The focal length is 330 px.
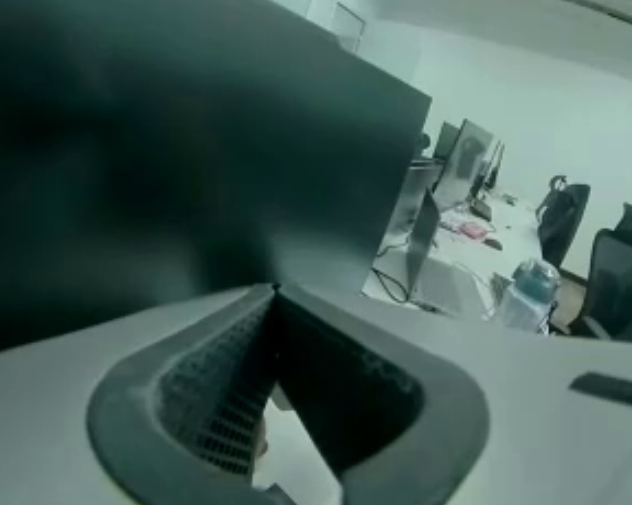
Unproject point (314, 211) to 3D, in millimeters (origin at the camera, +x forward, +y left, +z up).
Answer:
(309, 1, 37)

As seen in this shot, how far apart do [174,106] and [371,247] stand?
0.327 metres

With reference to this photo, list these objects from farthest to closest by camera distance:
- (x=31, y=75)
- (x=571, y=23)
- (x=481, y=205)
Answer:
(x=571, y=23)
(x=481, y=205)
(x=31, y=75)

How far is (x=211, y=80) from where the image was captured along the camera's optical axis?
0.165 meters

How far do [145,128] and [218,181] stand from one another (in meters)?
0.064

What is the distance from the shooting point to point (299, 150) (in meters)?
0.250

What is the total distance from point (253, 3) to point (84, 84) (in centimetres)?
10.8

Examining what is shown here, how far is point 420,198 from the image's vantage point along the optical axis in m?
1.315

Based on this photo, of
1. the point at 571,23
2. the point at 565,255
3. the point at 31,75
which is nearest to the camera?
the point at 31,75

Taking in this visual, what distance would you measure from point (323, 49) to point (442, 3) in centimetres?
521.4

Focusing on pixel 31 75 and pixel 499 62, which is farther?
pixel 499 62

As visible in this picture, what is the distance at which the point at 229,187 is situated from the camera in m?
0.221

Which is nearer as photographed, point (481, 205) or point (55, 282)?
point (55, 282)

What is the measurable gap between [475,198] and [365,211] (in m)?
2.014

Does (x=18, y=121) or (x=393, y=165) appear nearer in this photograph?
(x=18, y=121)

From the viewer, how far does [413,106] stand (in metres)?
0.350

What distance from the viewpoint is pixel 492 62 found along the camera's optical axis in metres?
3.785

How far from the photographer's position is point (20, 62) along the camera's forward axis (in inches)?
3.70

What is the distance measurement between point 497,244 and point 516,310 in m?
1.112

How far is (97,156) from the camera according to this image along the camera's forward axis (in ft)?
0.480

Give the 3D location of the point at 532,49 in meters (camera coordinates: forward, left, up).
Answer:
(3.507, -3.001, 2.410)

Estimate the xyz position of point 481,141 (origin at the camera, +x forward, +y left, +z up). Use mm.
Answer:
(1307, -716, 425)

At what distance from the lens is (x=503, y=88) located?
3.840m
